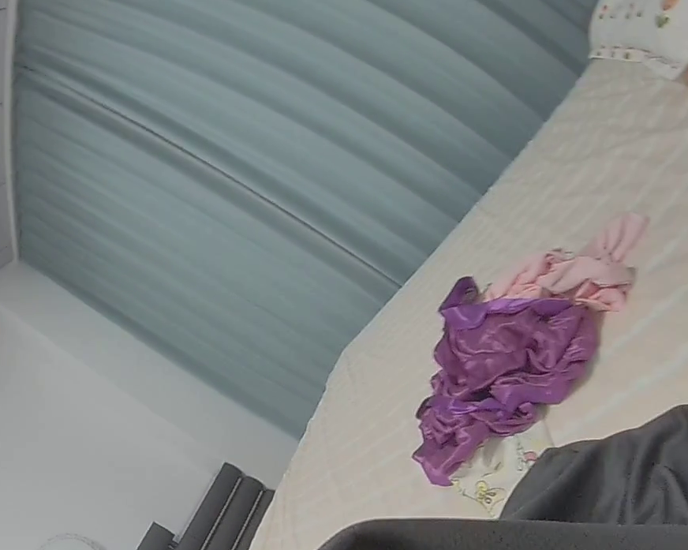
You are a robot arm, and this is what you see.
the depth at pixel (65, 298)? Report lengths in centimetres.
276.3 centimetres.

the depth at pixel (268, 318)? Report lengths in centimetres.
242.1 centimetres.

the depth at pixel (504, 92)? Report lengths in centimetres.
152.0 centimetres.

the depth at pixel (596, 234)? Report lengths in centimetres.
61.7 centimetres.

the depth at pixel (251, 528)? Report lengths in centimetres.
233.4 centimetres.

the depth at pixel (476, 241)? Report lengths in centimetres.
118.5 centimetres.

